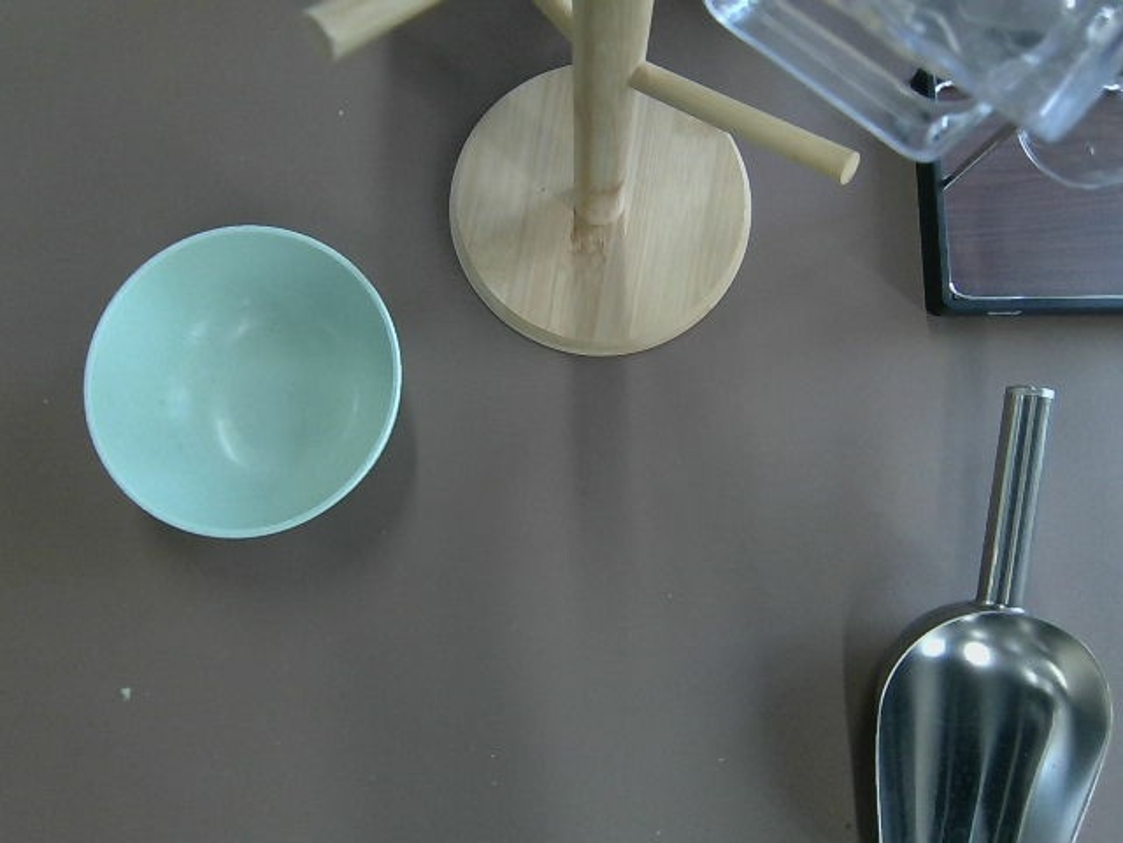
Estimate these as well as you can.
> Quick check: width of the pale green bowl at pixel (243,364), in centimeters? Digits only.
13.4
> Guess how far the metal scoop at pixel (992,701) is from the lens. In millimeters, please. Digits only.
356
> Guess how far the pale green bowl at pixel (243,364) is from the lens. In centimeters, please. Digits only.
38.8
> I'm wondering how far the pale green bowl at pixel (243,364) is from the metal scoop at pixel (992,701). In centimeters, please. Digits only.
37.5
